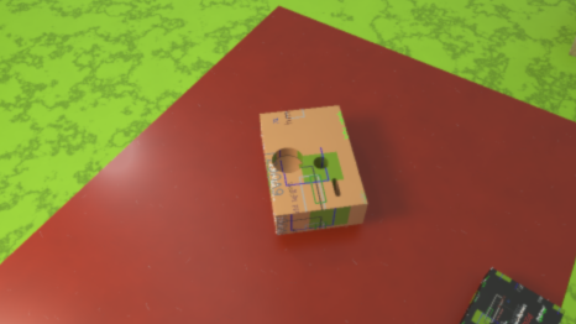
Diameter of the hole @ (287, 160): 4.2 centimetres
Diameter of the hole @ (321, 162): 2.0 centimetres
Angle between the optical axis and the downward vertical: 37 degrees
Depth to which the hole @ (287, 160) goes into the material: 1.8 centimetres
